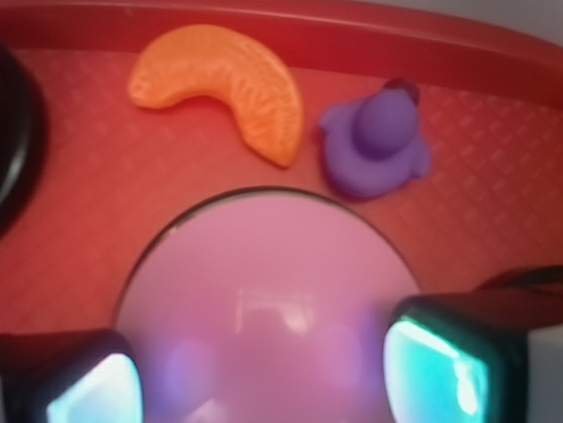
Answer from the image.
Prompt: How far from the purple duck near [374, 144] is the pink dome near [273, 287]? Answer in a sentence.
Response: I get 0.050 m.

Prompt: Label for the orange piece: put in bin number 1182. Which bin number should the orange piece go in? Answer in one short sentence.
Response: The orange piece should go in bin number 1182.

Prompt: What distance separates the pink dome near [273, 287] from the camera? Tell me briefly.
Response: 0.074 m from the camera.

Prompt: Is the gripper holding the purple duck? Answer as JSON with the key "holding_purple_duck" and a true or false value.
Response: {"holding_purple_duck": false}

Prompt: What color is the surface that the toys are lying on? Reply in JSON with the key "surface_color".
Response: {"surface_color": "red"}

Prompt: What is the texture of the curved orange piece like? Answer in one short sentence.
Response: It has a bumpy texture with small ridges and grooves.

